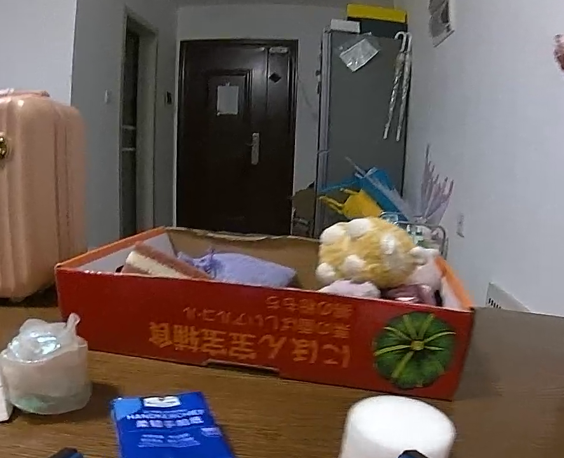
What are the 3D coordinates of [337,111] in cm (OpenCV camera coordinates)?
(35.4, -76.3, 296.2)

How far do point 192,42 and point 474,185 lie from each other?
12.378 feet

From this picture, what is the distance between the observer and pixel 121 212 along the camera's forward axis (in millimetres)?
3578

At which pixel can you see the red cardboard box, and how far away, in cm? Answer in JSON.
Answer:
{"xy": [272, 338], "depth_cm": 33.2}

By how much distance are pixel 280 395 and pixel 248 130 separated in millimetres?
4587

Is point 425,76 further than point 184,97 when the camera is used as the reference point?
No

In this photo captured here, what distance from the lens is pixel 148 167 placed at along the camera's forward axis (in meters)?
3.972

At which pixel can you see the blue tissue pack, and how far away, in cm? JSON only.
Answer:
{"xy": [174, 450], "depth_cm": 19.9}

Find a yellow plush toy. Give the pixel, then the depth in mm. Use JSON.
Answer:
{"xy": [367, 257], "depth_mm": 350}

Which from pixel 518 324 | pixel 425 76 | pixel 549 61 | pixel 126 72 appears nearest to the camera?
pixel 518 324

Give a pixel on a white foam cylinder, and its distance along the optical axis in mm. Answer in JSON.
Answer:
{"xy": [394, 439], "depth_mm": 213}

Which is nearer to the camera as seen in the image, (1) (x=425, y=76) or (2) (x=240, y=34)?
(1) (x=425, y=76)

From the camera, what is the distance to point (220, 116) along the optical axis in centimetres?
473.4

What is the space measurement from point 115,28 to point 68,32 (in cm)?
68.7

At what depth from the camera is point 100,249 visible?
1.398 feet

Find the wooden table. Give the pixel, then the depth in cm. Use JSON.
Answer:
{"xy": [557, 457], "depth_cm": 24.6}

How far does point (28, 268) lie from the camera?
1.504 feet

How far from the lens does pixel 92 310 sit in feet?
1.172

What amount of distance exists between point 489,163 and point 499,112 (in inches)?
7.42

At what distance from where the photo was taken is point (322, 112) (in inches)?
117.55

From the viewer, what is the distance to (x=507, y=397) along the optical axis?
32.9cm

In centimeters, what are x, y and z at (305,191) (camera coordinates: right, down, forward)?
(22.0, -35.8, 444.2)
